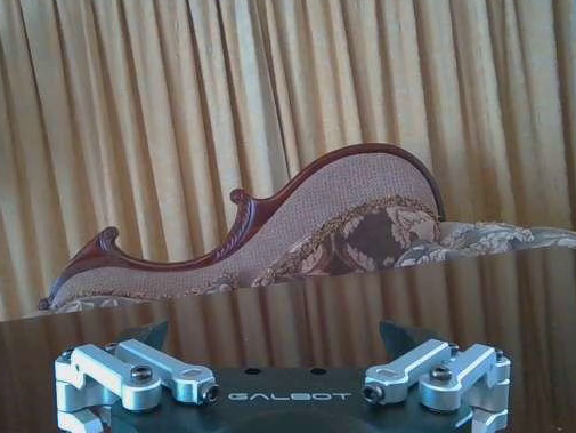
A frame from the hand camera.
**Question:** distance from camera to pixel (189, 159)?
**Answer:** Approximately 229.0 cm

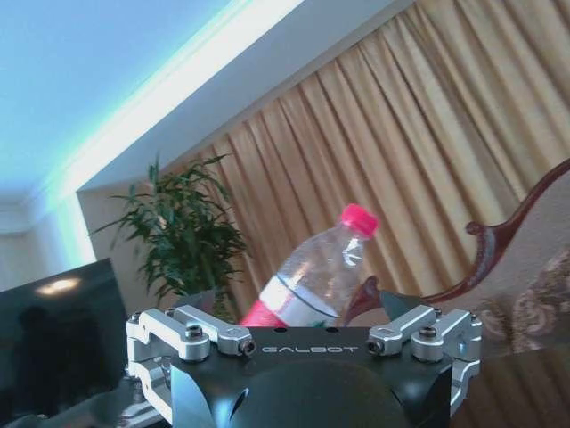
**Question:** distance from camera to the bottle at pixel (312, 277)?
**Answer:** Approximately 27.8 cm

